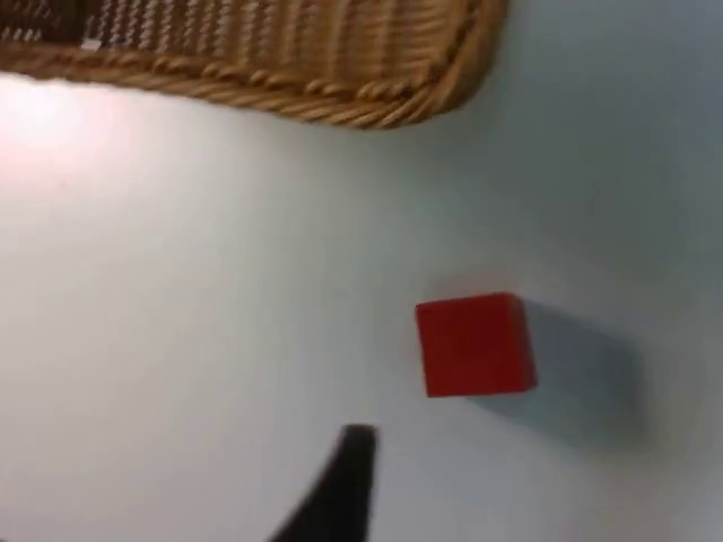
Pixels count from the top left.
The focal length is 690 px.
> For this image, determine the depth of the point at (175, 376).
roughly 469 mm
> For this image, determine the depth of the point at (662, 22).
roughly 372 mm
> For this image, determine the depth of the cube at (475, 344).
roughly 342 mm
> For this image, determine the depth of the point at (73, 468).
roughly 496 mm
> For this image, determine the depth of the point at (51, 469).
roughly 503 mm
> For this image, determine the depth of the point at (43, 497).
roughly 504 mm
